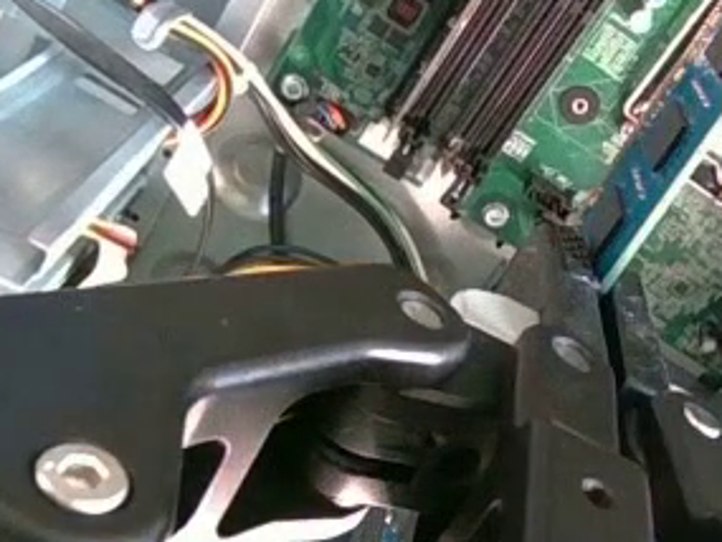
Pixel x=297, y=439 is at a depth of 0.11m.
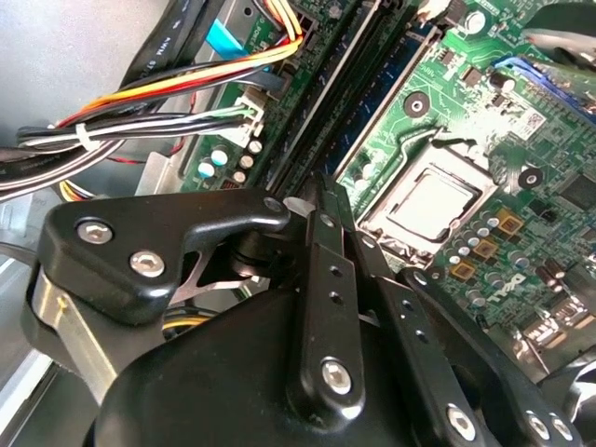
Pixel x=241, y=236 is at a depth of 0.11m.
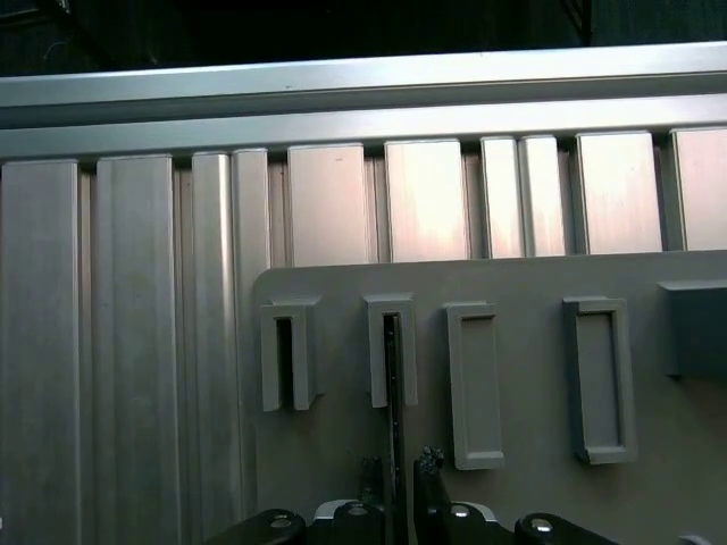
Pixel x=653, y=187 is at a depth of 0.18m.
